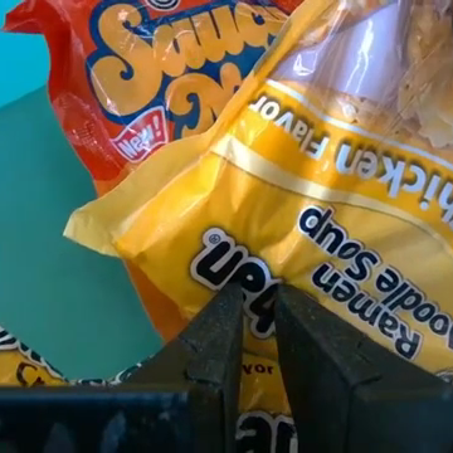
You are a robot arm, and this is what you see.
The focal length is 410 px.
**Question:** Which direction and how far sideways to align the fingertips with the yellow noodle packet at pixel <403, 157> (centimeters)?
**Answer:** 3.6 right

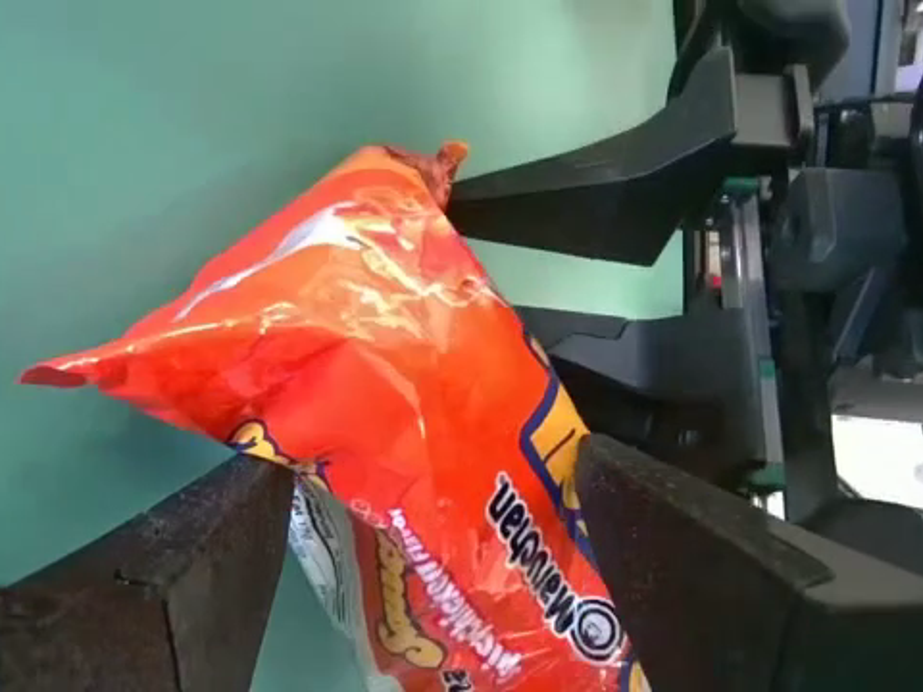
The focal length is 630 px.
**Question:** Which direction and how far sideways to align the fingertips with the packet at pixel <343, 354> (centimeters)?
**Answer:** 1.5 left

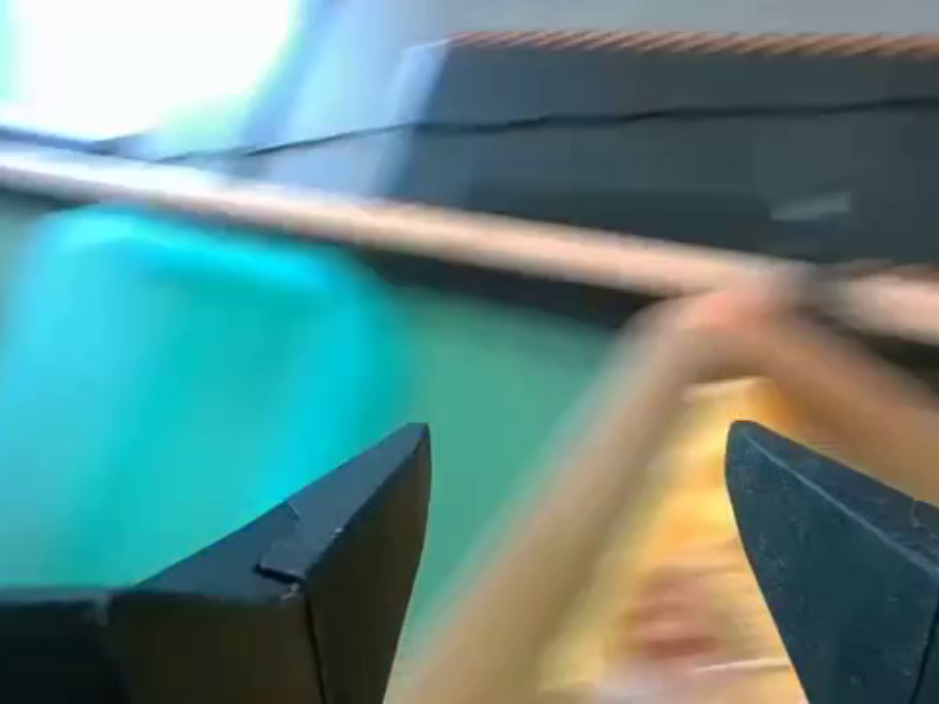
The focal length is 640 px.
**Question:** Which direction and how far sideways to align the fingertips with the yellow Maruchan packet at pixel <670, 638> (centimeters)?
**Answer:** 3.7 right

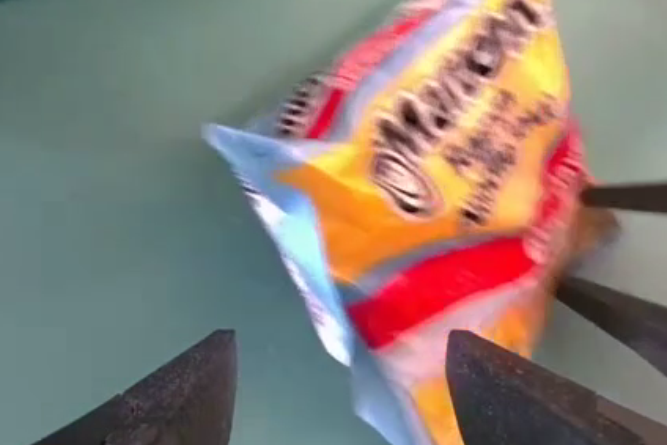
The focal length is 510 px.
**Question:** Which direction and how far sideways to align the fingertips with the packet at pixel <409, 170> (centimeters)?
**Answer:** 2.0 right

